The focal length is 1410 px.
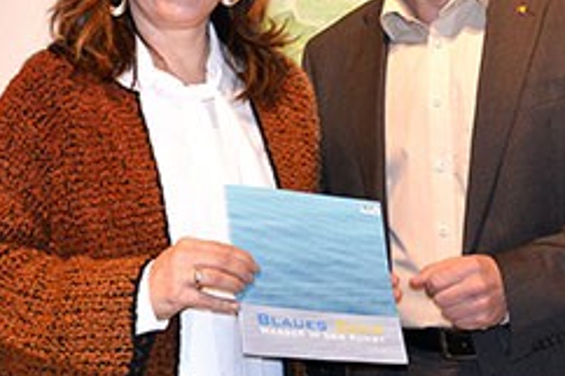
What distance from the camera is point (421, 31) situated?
2462 millimetres

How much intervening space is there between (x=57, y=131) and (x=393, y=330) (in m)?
0.56

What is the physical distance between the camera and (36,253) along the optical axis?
6.39 ft

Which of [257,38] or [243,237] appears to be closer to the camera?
[243,237]

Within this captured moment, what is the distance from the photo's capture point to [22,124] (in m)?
2.00

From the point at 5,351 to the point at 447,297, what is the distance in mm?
673

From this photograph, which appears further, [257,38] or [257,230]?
[257,38]

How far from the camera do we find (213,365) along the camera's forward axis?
2.01 m

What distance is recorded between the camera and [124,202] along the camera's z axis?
1989 mm

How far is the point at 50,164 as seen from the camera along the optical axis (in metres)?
1.99

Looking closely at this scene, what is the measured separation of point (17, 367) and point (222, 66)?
0.59 m

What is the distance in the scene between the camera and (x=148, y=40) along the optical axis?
84.9 inches

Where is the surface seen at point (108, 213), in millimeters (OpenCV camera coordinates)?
(-247, 36, 1987)

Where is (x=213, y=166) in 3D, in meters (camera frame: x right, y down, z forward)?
(-0.10, -0.03, 2.08)

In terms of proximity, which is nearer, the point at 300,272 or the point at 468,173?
the point at 300,272

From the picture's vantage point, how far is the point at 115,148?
201 cm

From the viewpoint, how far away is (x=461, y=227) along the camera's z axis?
2330 mm

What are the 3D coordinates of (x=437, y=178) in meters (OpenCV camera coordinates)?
(0.26, -0.02, 2.36)

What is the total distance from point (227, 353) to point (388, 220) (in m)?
0.48

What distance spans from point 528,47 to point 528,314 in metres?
0.45

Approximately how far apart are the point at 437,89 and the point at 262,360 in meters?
0.60
